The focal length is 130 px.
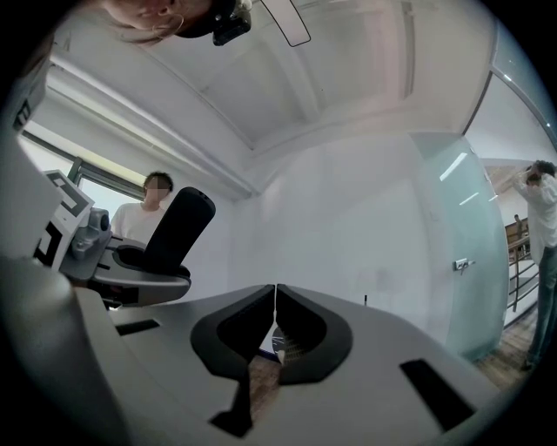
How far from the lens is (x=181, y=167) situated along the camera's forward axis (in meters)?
1.173

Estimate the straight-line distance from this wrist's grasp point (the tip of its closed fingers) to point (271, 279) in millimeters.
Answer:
1296

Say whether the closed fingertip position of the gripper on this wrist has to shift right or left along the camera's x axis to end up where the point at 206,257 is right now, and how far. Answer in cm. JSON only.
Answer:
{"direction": "left", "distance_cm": 84.6}

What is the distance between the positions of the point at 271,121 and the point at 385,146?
5.823ft

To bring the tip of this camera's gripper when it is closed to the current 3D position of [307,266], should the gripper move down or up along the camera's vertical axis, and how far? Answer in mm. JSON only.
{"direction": "down", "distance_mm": 360}

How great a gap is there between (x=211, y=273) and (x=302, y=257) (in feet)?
3.570

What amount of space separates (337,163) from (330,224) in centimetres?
66.8

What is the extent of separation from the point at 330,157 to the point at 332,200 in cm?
52.9

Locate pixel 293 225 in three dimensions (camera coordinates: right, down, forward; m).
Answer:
(0.144, 0.044, 1.322)

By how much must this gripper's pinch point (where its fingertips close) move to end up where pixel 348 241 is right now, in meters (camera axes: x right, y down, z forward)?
(0.595, 0.125, 0.931)

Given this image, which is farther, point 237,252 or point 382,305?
point 237,252

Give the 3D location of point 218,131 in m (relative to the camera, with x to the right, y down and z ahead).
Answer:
(-0.956, -1.383, 1.709)

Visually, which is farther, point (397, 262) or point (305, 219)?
point (305, 219)

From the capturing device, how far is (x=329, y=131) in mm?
1539

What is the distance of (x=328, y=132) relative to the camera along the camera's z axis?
1535 millimetres

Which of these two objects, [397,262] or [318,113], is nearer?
[397,262]

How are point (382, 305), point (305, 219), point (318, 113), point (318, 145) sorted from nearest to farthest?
point (382, 305), point (305, 219), point (318, 145), point (318, 113)

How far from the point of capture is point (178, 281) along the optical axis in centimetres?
11.5

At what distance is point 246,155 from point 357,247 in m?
2.163

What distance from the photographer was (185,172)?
1.260m

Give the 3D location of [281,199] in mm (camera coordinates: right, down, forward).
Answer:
(23, -237, 1471)

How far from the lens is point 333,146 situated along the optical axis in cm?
133.1

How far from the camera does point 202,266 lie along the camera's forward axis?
133.3 centimetres

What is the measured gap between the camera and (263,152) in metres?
2.026

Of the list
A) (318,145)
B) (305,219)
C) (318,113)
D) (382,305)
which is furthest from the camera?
(318,113)

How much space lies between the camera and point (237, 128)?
1956 mm

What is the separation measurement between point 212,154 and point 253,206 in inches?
30.26
